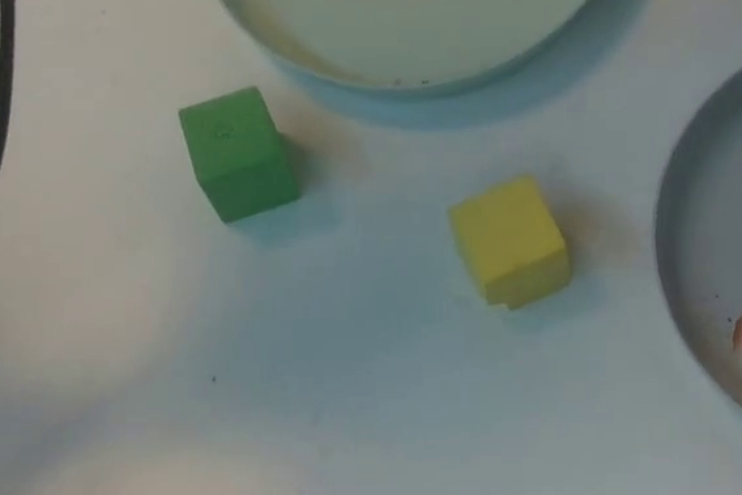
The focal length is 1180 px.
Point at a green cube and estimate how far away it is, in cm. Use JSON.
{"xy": [238, 153], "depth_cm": 48.4}
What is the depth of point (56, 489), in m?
0.489
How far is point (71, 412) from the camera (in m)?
0.500
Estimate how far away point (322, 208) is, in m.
0.518
